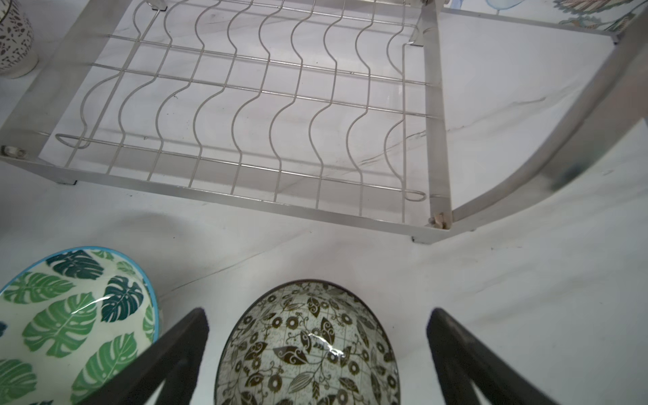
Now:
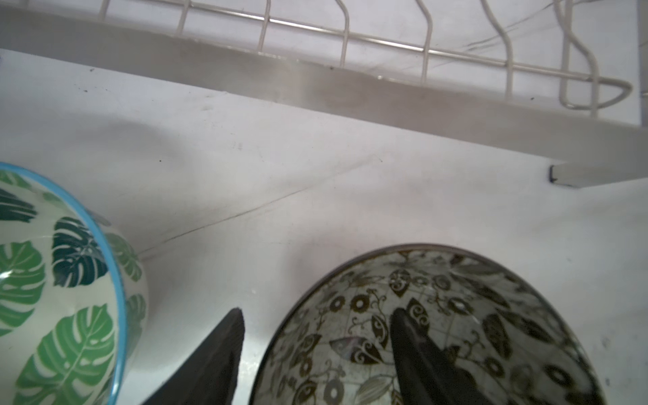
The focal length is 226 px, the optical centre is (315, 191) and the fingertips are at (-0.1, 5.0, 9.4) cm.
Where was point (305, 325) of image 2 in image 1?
[255, 333]
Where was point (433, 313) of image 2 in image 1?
[335, 326]
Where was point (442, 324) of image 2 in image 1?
[341, 333]
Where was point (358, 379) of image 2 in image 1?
[292, 375]
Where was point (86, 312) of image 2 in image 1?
[120, 338]
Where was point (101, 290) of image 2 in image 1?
[131, 323]
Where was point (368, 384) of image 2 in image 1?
[298, 378]
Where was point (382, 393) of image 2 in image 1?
[307, 384]
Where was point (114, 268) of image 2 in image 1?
[142, 308]
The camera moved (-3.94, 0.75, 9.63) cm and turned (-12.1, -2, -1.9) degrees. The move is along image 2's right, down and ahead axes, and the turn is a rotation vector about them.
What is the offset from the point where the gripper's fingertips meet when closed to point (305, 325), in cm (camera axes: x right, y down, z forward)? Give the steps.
Match in image 1: (255, 333)
Lens distortion: small, but non-square pixels can throw off triangulation
Depth ≈ 9.4 cm
Right of the camera ≈ -0.4 cm
Down from the camera ≈ 5.2 cm
From the fingertips = (right, down, depth) − fingertips = (-0.4, 5.2, 9.4) − (-0.1, 5.0, 9.4) = (-0.3, 0.2, 0.0) cm
If I closed now, would that point be between the fingertips? yes
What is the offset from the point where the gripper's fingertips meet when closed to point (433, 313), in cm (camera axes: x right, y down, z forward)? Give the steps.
Match in image 1: (335, 326)
Lens distortion: small
With the camera's turn undone = (335, 326) rotated by (12.1, 2, 1.9) degrees = (337, 269)
Parallax in x = 337 − 433 = -96 px
Pixels from centre = 337 − 315 = 22 px
Depth = (focal length × move right − pixels from centre × move ahead) / parallax = (226 × (-3.94) − 22 × 9.63) / (-96) = (-890.44 − 211.86) / (-96) = -1102.3 / (-96) = 11.5 cm
Right of the camera ≈ 6.0 cm
Down from the camera ≈ 5.8 cm
From the fingertips = (right, down, depth) − fingertips = (6.0, 5.8, 11.5) − (-0.1, 5.0, 9.4) = (6.1, 0.8, 2.1) cm
If I closed now, would that point be between the fingertips? no
